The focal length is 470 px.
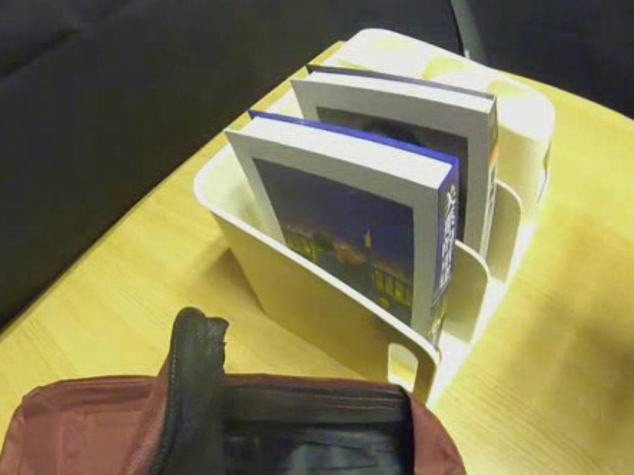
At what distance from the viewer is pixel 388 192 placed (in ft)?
0.90

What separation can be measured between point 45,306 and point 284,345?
343 mm

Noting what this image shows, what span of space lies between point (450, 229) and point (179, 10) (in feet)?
1.29

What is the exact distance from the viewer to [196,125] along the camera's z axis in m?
0.59

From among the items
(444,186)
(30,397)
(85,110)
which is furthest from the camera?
(85,110)

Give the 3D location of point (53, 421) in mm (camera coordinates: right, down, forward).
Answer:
(-225, 188, 326)

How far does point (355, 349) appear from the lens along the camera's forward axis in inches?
15.71

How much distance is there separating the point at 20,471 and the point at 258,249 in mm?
310

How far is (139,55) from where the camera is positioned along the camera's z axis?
1.467 ft

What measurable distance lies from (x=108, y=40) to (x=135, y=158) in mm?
179

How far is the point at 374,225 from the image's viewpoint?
31.2 cm

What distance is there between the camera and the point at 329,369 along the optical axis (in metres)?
0.45

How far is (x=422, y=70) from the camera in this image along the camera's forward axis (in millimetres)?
466

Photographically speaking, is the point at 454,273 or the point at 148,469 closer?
the point at 148,469

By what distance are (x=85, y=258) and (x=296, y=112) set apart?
381 millimetres

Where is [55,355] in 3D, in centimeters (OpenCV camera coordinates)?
(-32.0, 16.6, 48.0)

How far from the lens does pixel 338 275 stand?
39.9 cm

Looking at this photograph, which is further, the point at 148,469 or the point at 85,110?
the point at 85,110

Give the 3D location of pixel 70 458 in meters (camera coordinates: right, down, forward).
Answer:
(-0.198, 0.219, 0.309)

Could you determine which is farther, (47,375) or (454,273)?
(47,375)

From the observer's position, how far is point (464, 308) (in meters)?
0.39

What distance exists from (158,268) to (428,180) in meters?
0.42

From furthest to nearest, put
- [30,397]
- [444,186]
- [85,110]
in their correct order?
[85,110] > [30,397] > [444,186]
